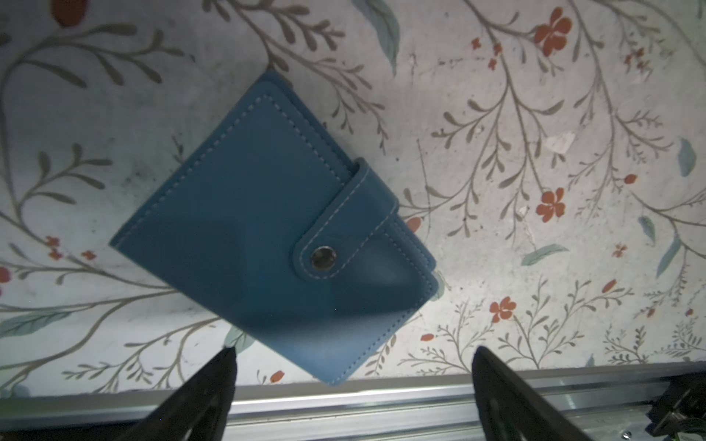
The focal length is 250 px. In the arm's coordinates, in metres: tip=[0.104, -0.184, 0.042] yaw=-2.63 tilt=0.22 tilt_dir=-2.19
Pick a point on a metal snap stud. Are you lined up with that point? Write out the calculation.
Metal snap stud: at (324, 253)
Where the gripper would land: (344, 332)
Gap right in the image ≈ -0.006 m
Gap up in the image ≈ 0.038 m
Image right, in the arm's axes = (cos(yaw), sin(yaw)) = (cos(-2.63), sin(-2.63)) = (-0.872, -0.490)
Image up, in the arm's axes = (-sin(yaw), cos(yaw)) = (0.490, -0.872)
Move = gap right · image right + gap up · image up = -0.006 · (-0.872, -0.490) + 0.038 · (0.490, -0.872) = (0.024, -0.030) m
Goal = tip + move = (0.104, -0.184) + (0.024, -0.030) = (0.128, -0.214) m
Distance to move = √(0.024² + (-0.030)²) = 0.038 m
Lined up (within 0.02 m)? 0.038 ≥ 0.02, so no
